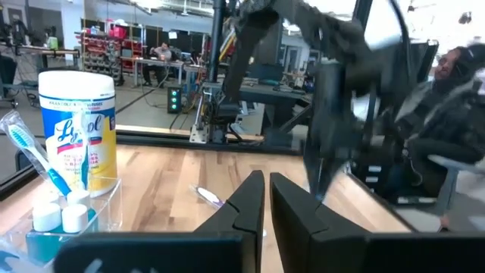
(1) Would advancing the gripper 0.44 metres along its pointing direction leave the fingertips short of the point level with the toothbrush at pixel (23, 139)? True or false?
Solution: false
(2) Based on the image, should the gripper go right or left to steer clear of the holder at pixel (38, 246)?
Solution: right
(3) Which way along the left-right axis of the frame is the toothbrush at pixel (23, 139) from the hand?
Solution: left
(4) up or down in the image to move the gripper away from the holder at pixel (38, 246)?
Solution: up
